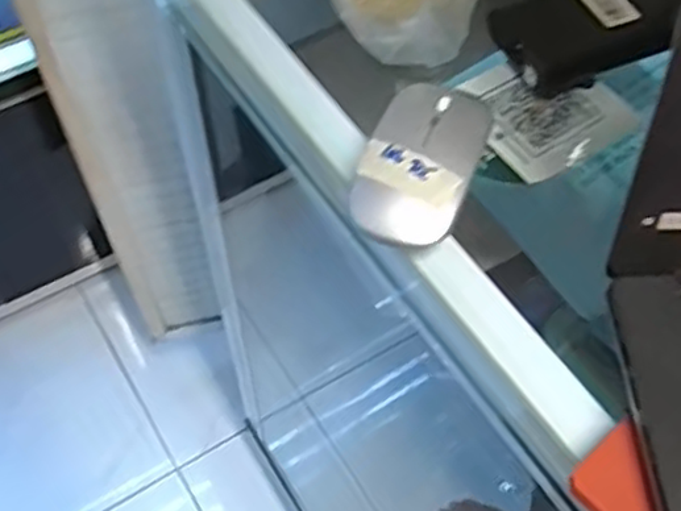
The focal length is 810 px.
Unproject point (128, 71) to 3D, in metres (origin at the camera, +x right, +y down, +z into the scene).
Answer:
(-0.235, -0.204, 0.891)

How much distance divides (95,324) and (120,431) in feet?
0.667

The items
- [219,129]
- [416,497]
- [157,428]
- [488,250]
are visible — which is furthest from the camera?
[157,428]

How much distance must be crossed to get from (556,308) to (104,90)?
0.581m

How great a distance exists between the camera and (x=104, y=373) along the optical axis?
58.55 inches

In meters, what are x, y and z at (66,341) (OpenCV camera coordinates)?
(-0.507, 0.160, 1.485)

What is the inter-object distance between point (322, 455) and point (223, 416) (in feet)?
0.739

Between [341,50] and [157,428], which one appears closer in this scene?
[341,50]

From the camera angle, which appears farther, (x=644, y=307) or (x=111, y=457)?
(x=111, y=457)

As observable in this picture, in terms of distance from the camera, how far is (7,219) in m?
1.431

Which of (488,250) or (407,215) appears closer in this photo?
(407,215)

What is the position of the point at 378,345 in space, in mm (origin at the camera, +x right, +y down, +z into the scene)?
(56, 132, 1178)

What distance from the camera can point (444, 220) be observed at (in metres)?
0.400

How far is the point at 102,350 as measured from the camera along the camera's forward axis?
1.485 meters

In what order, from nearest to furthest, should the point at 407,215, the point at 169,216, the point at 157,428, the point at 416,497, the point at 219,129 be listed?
1. the point at 407,215
2. the point at 219,129
3. the point at 169,216
4. the point at 416,497
5. the point at 157,428

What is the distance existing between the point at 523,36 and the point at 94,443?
126.3 cm

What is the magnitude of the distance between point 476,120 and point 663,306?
0.516ft

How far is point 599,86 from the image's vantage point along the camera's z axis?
1.546 ft

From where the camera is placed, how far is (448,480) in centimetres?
129.9

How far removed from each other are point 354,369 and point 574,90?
0.835 metres

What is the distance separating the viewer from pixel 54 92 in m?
0.936

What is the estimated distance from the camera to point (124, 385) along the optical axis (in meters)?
1.483

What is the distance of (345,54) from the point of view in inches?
24.99
